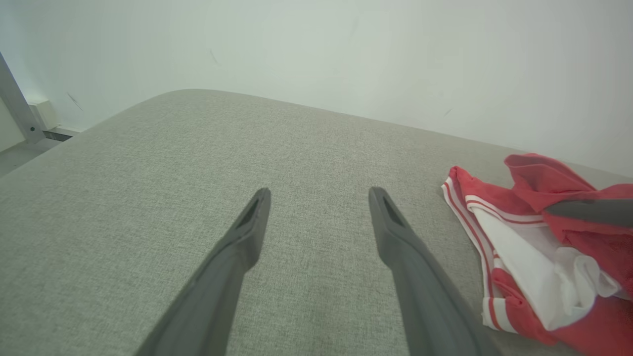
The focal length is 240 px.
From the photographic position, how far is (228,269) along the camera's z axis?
70mm

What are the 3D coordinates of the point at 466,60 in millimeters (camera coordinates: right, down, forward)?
(330, -283, 516)

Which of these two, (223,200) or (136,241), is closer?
(136,241)

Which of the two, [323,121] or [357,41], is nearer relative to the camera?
[323,121]

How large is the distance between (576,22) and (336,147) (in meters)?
0.593

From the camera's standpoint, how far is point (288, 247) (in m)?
0.190

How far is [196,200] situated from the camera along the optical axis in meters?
0.213

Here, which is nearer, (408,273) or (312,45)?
(408,273)

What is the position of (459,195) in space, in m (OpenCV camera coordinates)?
(0.146, 0.007, 0.243)

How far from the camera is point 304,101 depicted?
609mm

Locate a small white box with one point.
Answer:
(43,113)

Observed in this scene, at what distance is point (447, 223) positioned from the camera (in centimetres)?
22.9

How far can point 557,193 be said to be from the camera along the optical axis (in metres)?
0.195

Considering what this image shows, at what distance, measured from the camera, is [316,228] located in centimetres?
20.5

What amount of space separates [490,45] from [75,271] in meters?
0.730

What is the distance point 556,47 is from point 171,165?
2.456 ft

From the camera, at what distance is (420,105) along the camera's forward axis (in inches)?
22.97

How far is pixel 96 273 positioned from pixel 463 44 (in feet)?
2.242

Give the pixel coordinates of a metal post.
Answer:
(12, 99)
